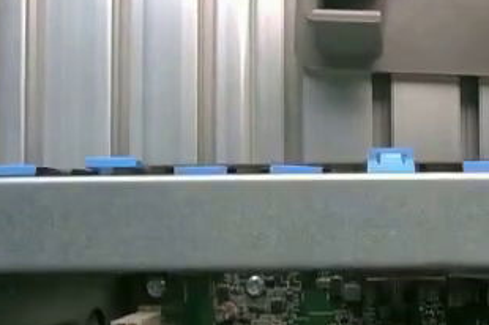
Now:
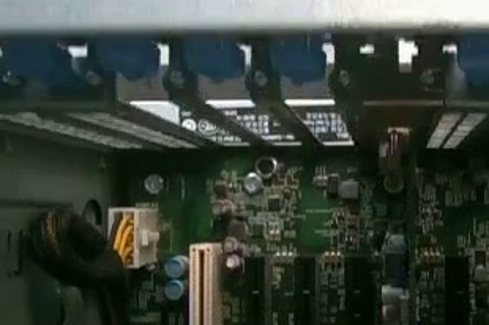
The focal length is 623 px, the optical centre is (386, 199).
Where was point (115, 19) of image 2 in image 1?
[116, 258]
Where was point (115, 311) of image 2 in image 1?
out of view
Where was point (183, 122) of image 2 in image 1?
hidden
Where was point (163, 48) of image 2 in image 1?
hidden
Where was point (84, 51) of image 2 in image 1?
hidden
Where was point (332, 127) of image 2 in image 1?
hidden
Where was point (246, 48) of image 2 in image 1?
hidden
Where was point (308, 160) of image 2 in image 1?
hidden
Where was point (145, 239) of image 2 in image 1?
out of view
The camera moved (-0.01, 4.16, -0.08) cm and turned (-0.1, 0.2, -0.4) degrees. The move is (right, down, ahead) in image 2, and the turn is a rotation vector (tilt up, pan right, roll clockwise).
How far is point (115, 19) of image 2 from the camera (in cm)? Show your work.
In image 1: (116, 258)
Lens distortion: small
Corrected for the turn = (116, 258) rotated by (0.1, -0.2, 0.4) degrees = (113, 255)
Disparity in y = 255 - 19 = 236 px
Pixels from centre = 255 - 199 = 56 px
Depth = (focal length · move down - pixels from centre · move ahead) / disparity = (623 · 4.16 - 56 · (-0.08)) / 236 = (2591.68 - (-4.48)) / 236 = 2596.16 / 236 = 11.0 cm
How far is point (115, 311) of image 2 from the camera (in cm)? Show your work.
In image 1: out of view, so can't triangulate
Estimated depth ≈ 25.0 cm
